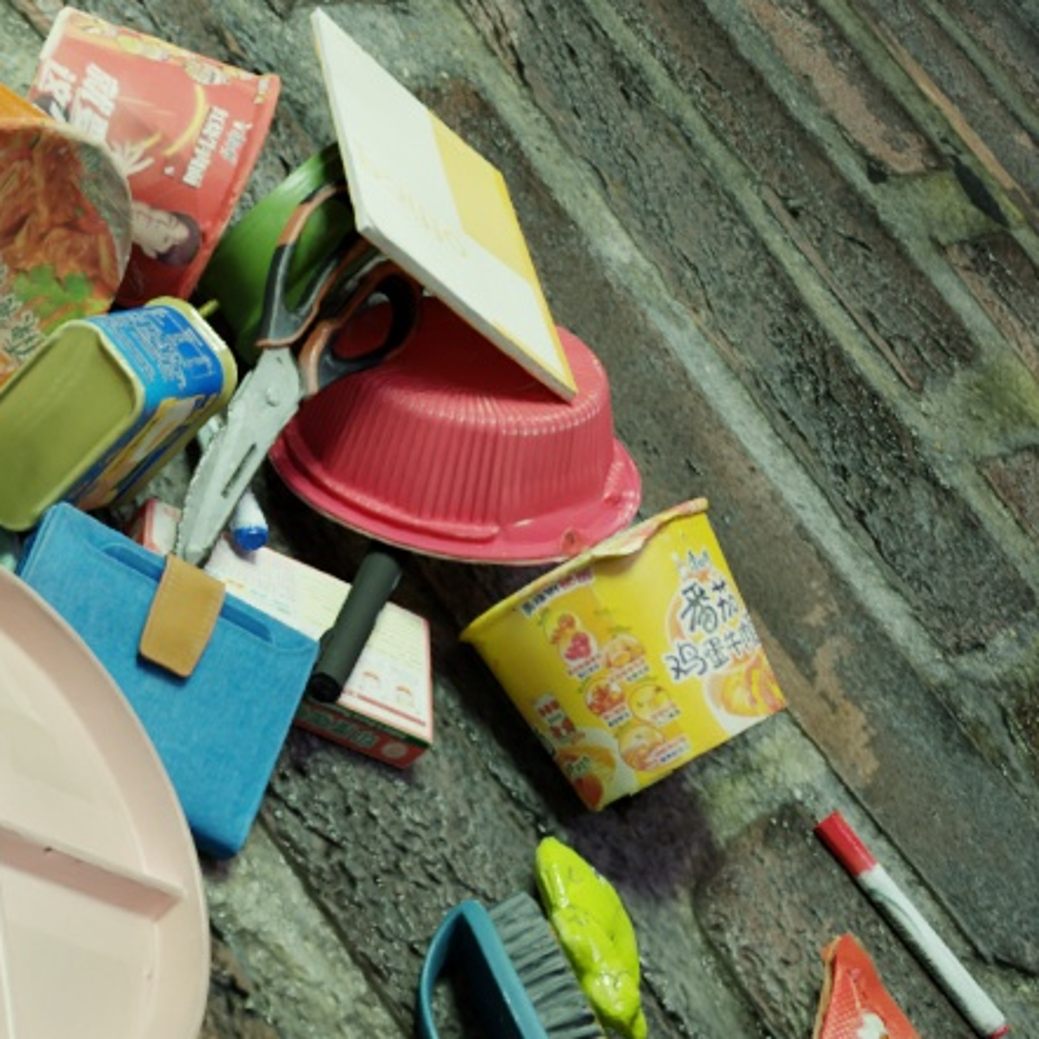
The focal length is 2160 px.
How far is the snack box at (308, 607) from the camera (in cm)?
98.2
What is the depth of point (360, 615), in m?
0.98
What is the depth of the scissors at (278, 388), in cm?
98.0
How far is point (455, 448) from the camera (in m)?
1.03
